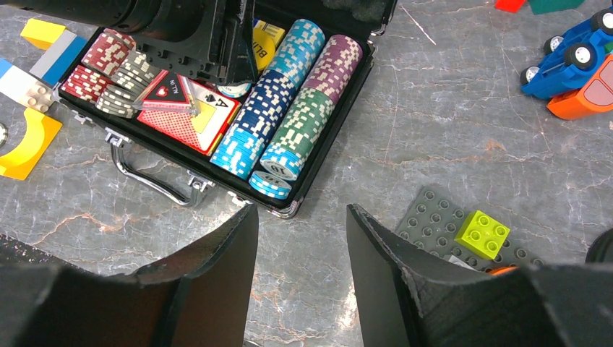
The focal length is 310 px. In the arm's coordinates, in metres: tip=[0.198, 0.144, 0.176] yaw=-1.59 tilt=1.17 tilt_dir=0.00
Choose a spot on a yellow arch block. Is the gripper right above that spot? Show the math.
Yellow arch block: at (18, 163)
Going straight down, the gripper lands at: (315, 238)
Gap right in the image: about -0.321 m
Gap up in the image: about 0.082 m
Image right, in the arm's axes = (cos(yaw), sin(yaw)) = (cos(-1.59), sin(-1.59)) = (-0.019, -1.000)
Image up, in the arm's axes = (-sin(yaw), cos(yaw)) = (1.000, -0.019)
Move = gap right * image right + gap up * image up = -0.321 * (-0.019, -1.000) + 0.082 * (1.000, -0.019) = (0.088, 0.319) m
Goal = tip + move = (0.198, 0.144) + (0.088, 0.319) = (0.286, 0.463) m
Distance to move = sqrt(0.088^2 + 0.319^2) = 0.331 m
Lined up (within 0.02 m)? 0.331 >= 0.02, so no
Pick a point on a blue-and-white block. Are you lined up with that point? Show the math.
Blue-and-white block: at (54, 63)
Going straight down, the gripper lands at: (315, 238)
Gap right in the image: about -0.289 m
Gap up in the image: about 0.192 m
Image right, in the arm's axes = (cos(yaw), sin(yaw)) = (cos(-1.59), sin(-1.59)) = (-0.019, -1.000)
Image up, in the arm's axes = (-sin(yaw), cos(yaw)) = (1.000, -0.019)
Move = gap right * image right + gap up * image up = -0.289 * (-0.019, -1.000) + 0.192 * (1.000, -0.019) = (0.197, 0.285) m
Goal = tip + move = (0.198, 0.144) + (0.197, 0.285) = (0.395, 0.429) m
Distance to move = sqrt(0.197^2 + 0.285^2) = 0.346 m
Lined up (within 0.02 m)? 0.346 >= 0.02, so no
